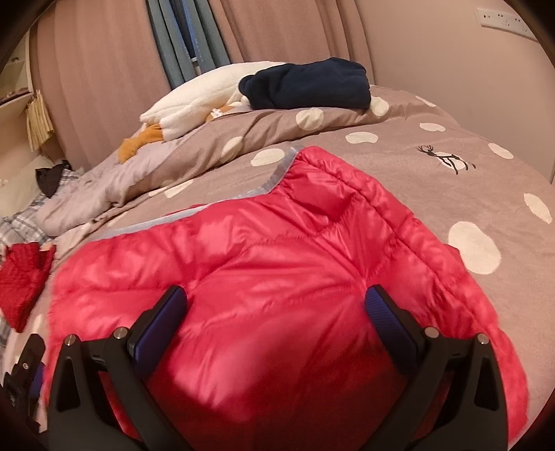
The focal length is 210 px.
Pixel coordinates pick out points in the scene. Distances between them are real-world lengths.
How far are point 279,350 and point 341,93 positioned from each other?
1.596ft

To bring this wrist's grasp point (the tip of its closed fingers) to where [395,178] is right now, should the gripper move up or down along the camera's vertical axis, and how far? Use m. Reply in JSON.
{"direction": "up", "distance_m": 0.101}

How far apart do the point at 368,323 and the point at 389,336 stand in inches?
0.94

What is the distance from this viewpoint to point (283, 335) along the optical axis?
0.096 metres

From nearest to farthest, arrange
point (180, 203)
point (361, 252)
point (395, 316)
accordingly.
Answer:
point (395, 316)
point (361, 252)
point (180, 203)

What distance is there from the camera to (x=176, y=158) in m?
0.391

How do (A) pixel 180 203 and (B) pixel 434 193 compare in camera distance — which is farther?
(A) pixel 180 203

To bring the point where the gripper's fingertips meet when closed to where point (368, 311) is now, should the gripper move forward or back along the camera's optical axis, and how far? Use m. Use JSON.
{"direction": "back", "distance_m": 0.025}

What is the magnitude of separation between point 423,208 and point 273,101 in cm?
40.6

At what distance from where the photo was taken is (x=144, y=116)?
0.512 metres

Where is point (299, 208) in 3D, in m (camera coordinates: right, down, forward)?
(0.016, -0.014, 0.160)

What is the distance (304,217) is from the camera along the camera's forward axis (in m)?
0.156

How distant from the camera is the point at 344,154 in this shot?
0.326 metres

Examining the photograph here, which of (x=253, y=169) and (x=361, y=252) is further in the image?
(x=253, y=169)

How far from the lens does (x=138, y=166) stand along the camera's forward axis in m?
0.417

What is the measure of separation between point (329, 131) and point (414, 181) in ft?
0.848

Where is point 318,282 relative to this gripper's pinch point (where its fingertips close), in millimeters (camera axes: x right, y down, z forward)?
(23, -3, -7)

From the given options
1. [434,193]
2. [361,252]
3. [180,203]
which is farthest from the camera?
[180,203]

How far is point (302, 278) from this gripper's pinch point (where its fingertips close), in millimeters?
16

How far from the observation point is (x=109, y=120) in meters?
0.904

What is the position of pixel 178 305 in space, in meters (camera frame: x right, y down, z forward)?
(-0.055, 0.043, 0.102)

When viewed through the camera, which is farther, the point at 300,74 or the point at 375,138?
the point at 300,74

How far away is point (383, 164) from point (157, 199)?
420 millimetres

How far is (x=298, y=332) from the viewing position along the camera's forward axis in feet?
0.323

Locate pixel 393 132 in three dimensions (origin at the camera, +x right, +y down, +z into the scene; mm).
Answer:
(238, -193, 360)

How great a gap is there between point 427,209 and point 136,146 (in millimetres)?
763

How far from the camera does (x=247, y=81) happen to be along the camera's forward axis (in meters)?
0.413
